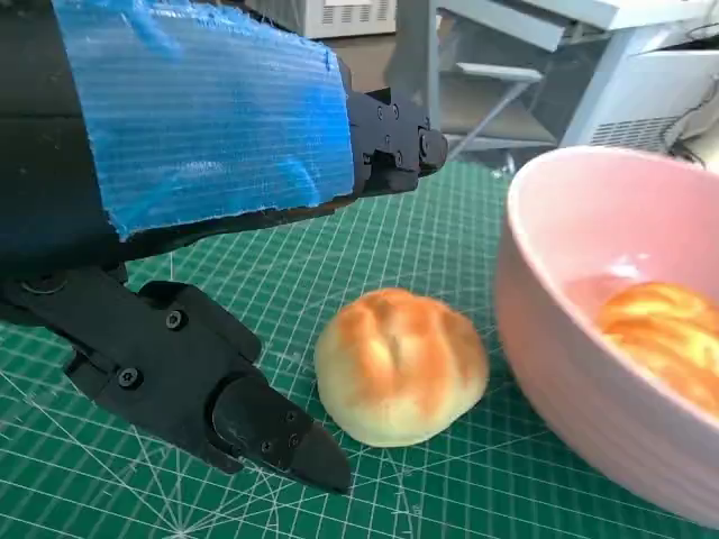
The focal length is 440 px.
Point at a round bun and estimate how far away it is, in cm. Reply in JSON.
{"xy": [401, 364], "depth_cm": 17.6}
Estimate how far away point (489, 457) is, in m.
0.198
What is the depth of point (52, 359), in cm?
19.8
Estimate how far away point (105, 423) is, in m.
0.181
